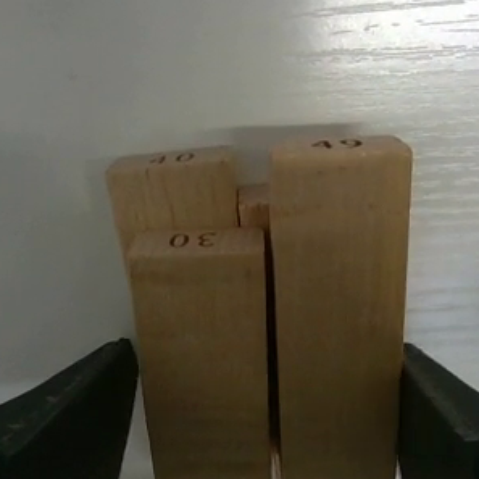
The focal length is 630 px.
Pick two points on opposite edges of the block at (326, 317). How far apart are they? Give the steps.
Actual span ≈ 2.5 cm
Edges: (276, 317), (404, 317)
Apparent span = 404 - 276 = 128 px
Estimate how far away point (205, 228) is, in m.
0.125
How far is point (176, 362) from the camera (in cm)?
12.3
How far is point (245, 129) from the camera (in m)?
0.132
